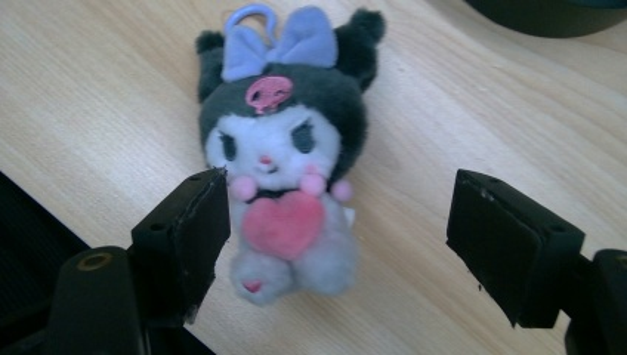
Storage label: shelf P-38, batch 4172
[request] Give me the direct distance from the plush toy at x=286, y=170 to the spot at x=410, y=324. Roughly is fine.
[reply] 0.11 m
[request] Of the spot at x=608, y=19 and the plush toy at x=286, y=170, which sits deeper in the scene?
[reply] the spot at x=608, y=19
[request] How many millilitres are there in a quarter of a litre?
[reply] There are 250 millilitres in a quarter of a litre.
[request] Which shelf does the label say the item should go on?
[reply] The label says it should go on shelf P-38.
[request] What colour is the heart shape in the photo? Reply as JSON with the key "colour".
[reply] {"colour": "pink"}
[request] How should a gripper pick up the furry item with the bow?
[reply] Close the jaws gently around its soft body, without pulling on the bow or the loop on top.
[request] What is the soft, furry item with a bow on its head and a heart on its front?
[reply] It is a plush toy of a character with a dark hood.
